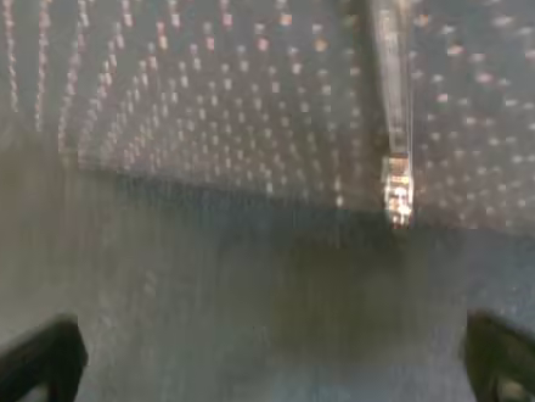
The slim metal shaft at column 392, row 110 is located 122 millimetres from the end effector's fingertips.
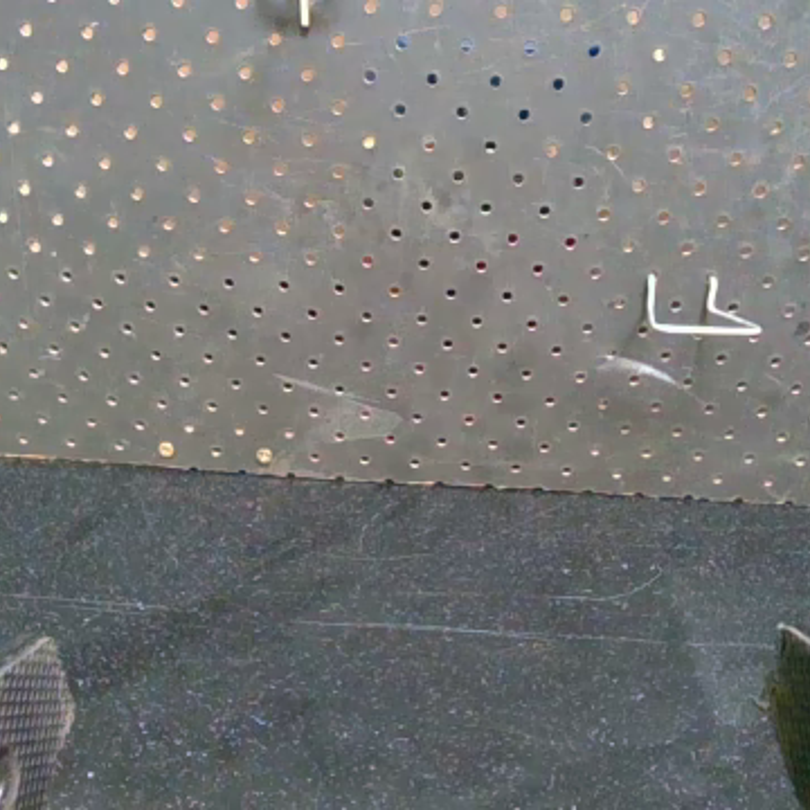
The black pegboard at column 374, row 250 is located 255 millimetres from the end effector's fingertips.
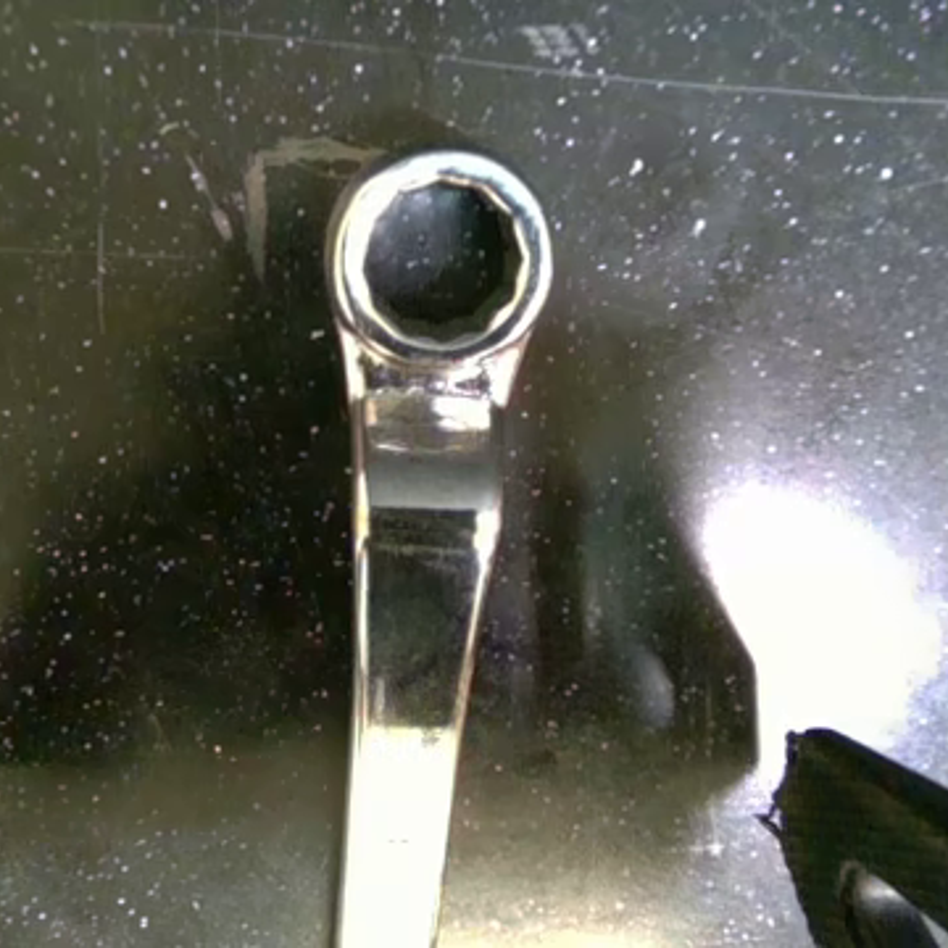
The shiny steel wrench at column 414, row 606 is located 24 millimetres from the end effector's fingertips.
